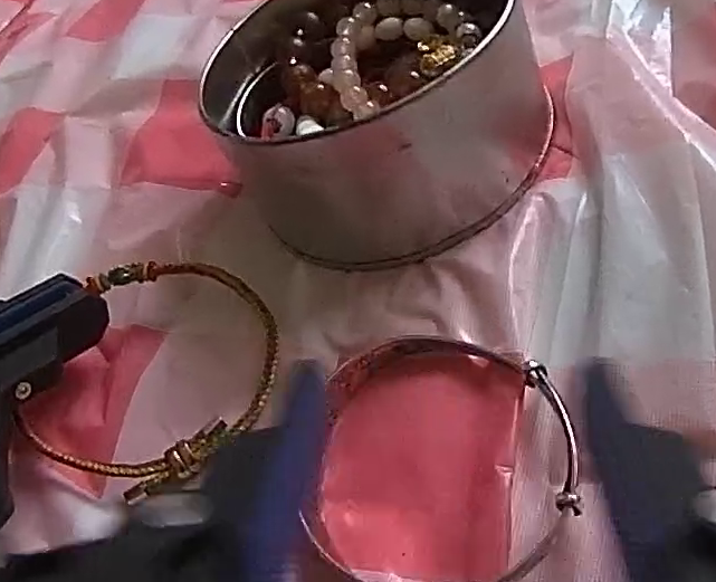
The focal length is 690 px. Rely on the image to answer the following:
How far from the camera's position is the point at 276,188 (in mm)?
177

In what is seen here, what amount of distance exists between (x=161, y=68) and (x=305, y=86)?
96mm

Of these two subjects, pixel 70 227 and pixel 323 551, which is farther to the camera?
pixel 70 227

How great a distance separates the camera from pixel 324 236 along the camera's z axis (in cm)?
18.6

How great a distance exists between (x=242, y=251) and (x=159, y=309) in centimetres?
3.2

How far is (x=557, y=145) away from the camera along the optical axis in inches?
7.12

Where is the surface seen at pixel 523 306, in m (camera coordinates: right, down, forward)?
(0.039, 0.004, 0.159)

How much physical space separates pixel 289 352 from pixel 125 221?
9.0 centimetres

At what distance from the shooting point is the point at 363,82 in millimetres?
212

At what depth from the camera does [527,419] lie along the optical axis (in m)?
0.142

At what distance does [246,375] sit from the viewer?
7.26 inches

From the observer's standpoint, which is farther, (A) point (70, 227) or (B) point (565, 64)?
(A) point (70, 227)

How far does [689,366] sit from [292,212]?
109 mm

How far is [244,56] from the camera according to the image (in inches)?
8.36

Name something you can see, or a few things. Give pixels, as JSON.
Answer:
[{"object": "silver bangle", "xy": [410, 347]}, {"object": "cord bracelet", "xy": [261, 346]}]

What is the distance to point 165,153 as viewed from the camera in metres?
0.244

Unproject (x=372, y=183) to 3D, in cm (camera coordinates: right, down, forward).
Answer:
(0.3, -2.6, 16.6)

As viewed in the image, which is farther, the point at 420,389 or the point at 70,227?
the point at 70,227
